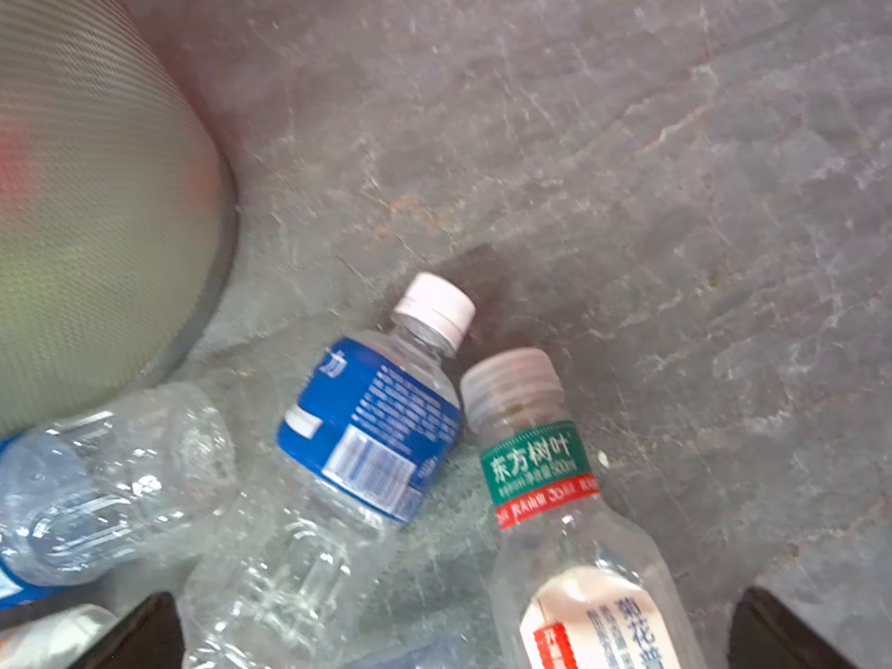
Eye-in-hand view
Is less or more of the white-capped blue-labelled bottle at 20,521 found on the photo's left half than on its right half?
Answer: More.
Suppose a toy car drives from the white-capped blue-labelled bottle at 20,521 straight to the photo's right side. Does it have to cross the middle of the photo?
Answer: Yes.
